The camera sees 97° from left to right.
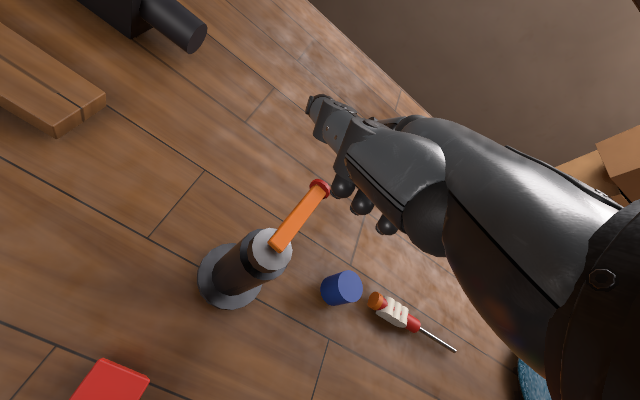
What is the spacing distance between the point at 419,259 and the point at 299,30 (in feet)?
2.097

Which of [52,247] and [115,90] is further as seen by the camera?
[115,90]

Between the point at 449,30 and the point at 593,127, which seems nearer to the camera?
the point at 449,30

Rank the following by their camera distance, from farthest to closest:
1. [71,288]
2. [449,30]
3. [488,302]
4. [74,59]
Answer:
1. [449,30]
2. [74,59]
3. [71,288]
4. [488,302]

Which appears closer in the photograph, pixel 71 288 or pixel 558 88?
pixel 71 288

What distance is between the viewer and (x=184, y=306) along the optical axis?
350 millimetres

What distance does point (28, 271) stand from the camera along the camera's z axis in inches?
11.38

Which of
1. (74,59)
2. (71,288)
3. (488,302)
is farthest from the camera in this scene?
(74,59)

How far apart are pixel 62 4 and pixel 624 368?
65.0 centimetres

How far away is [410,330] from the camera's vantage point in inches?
20.11

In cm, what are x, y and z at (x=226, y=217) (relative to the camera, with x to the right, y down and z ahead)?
(-14.0, 2.6, 42.5)

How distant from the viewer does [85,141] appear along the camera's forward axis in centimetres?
36.4

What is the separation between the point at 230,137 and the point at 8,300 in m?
0.329

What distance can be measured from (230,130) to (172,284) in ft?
0.875

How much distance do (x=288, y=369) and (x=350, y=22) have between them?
2.089 m

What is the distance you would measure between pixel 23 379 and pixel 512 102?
96.90 inches

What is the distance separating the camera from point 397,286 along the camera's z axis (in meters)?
0.556

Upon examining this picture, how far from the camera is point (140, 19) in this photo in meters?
0.446

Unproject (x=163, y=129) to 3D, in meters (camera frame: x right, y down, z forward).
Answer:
(-0.236, -0.106, 0.427)

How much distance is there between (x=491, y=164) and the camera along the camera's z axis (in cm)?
7.4

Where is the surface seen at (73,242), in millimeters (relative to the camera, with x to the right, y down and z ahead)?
(-277, 48, 317)

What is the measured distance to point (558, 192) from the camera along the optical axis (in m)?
0.062

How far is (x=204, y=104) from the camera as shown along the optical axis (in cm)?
48.4
